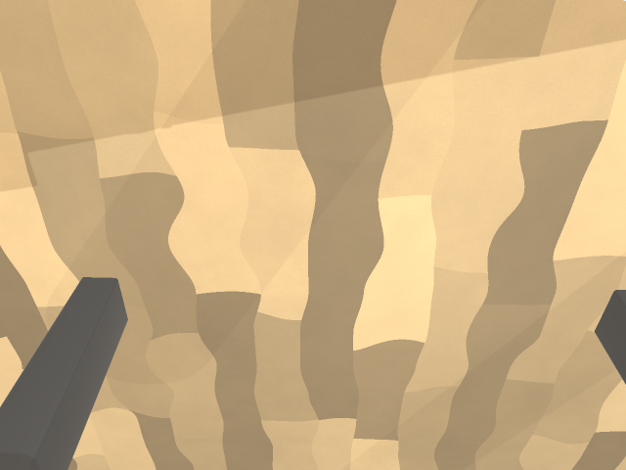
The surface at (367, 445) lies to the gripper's right.
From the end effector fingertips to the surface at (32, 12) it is 18.5 cm.
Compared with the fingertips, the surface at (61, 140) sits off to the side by 12.0 cm to the left.
